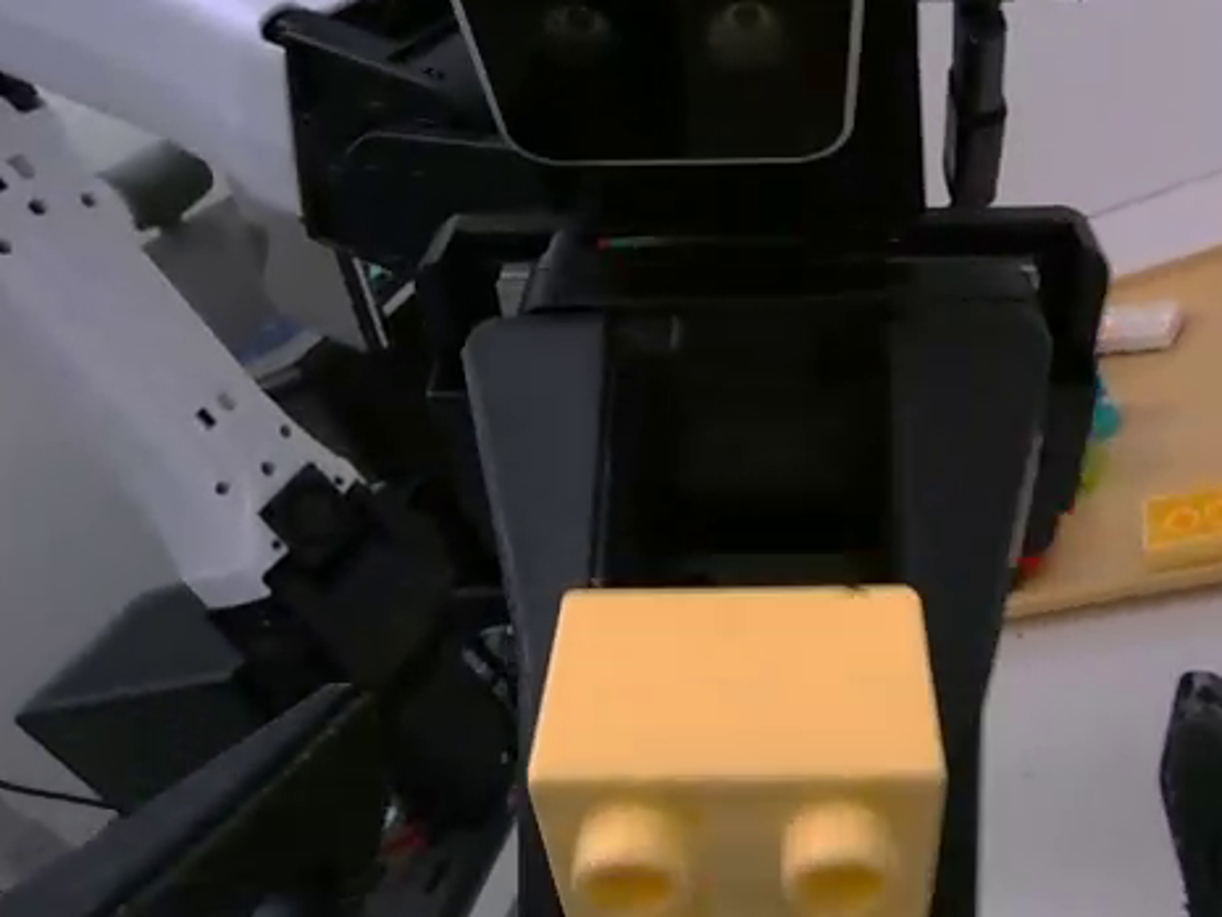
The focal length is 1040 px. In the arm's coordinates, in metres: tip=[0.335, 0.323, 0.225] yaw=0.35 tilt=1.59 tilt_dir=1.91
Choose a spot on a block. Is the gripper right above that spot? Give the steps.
Block: pixel (742, 729)
Spot straight below the gripper: (770, 736)
Error right in the picture ~ 0.003 m
Error up in the picture ~ -0.011 m
Picture right, in the arm's axes = (cos(yaw), sin(yaw)) = (cos(0.35), sin(0.35)) = (0.939, 0.343)
Picture up, in the arm's axes = (-sin(yaw), cos(yaw)) = (-0.343, 0.939)
Move = error right * picture right + error up * picture up = 0.003 * (0.939, 0.343) + (-0.011) * (-0.343, 0.939) = (0.007, -0.009) m
Goal = tip + move = (0.335, 0.323) + (0.007, -0.009) = (0.342, 0.314) m
Distance to move = sqrt(0.007**2 + (-0.009)**2) = 0.011 m
Lined up (within 0.02 m)? 0.011 < 0.02, so yes
